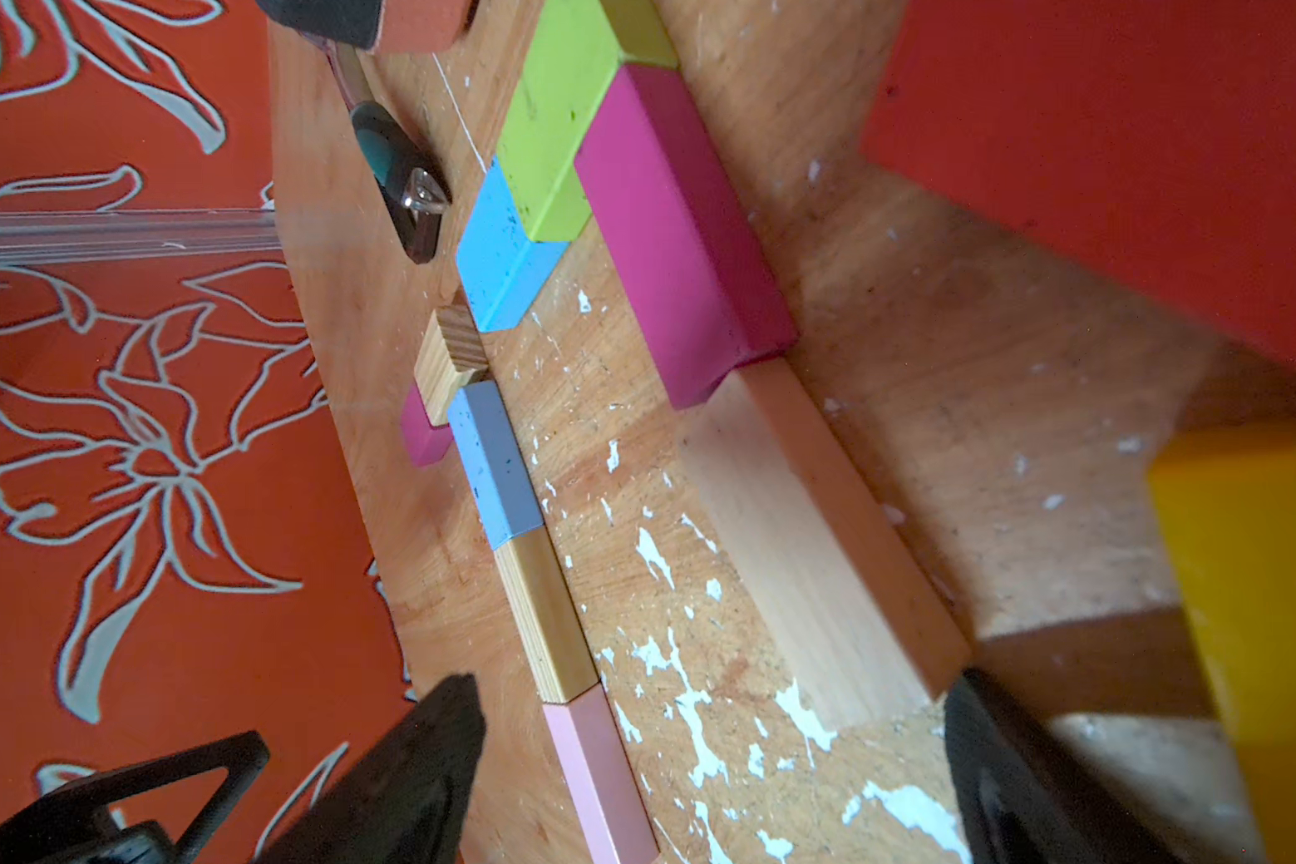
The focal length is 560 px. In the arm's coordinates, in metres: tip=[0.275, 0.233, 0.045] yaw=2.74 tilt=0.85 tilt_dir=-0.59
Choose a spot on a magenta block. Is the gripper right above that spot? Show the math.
Magenta block: at (677, 233)
Spot straight below the gripper: (795, 646)
Gap right in the picture ~ -0.032 m
Gap up in the picture ~ 0.070 m
Picture right, in the arm's axes = (cos(yaw), sin(yaw)) = (cos(2.74), sin(2.74)) = (-0.920, 0.391)
Picture up, in the arm's axes = (-sin(yaw), cos(yaw)) = (-0.391, -0.920)
Move = gap right * picture right + gap up * picture up = -0.032 * (-0.920, 0.391) + 0.070 * (-0.391, -0.920) = (0.002, -0.077) m
Goal = tip + move = (0.275, 0.233) + (0.002, -0.077) = (0.277, 0.156) m
Length of the move = sqrt(0.002**2 + (-0.077)**2) = 0.077 m
Lined up (within 0.02 m)? 0.077 >= 0.02, so no
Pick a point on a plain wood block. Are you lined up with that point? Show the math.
Plain wood block: at (800, 554)
Spot straight below the gripper: (795, 646)
Gap right in the picture ~ 0.000 m
Gap up in the picture ~ 0.020 m
Picture right, in the arm's axes = (cos(yaw), sin(yaw)) = (cos(2.74), sin(2.74)) = (-0.920, 0.391)
Picture up, in the arm's axes = (-sin(yaw), cos(yaw)) = (-0.391, -0.920)
Move = gap right * picture right + gap up * picture up = 0.000 * (-0.920, 0.391) + 0.020 * (-0.391, -0.920) = (-0.008, -0.018) m
Goal = tip + move = (0.275, 0.233) + (-0.008, -0.018) = (0.267, 0.215) m
Length of the move = sqrt((-0.008)**2 + (-0.018)**2) = 0.01970 m
Lined up (within 0.02 m)? 0.01970 < 0.02, so yes
